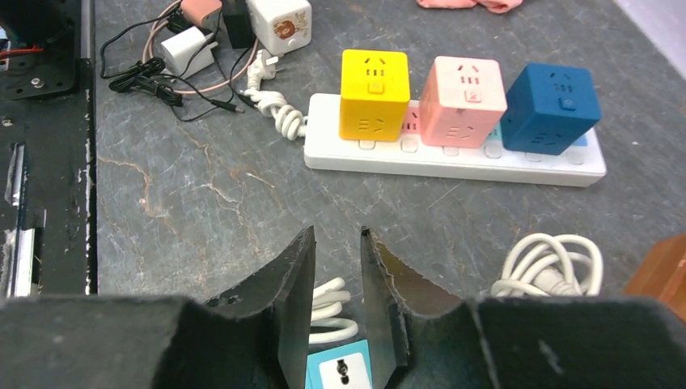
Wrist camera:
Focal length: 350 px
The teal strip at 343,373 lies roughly 15.6cm from the fingertips.
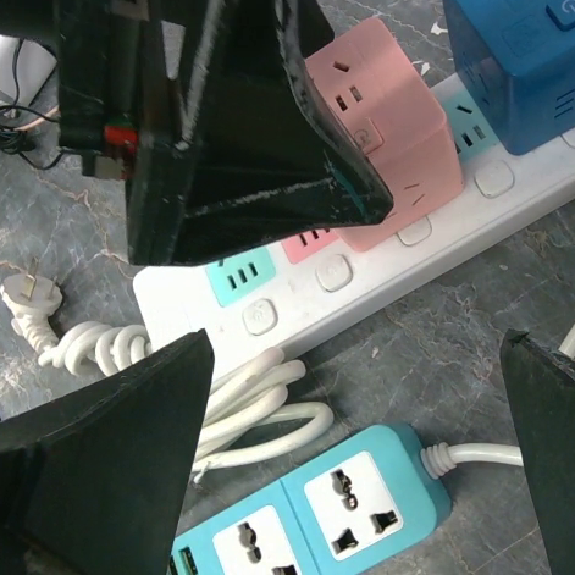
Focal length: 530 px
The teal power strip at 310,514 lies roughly 11.0cm from the fingertips.
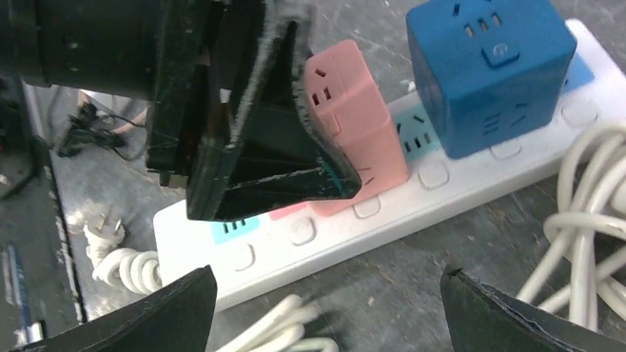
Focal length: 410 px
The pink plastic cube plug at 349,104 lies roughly 8.8cm from the fingertips.
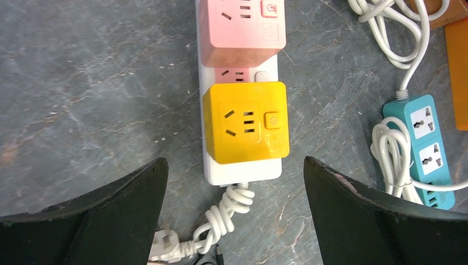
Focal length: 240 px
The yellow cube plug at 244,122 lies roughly 3.8cm from the fingertips.
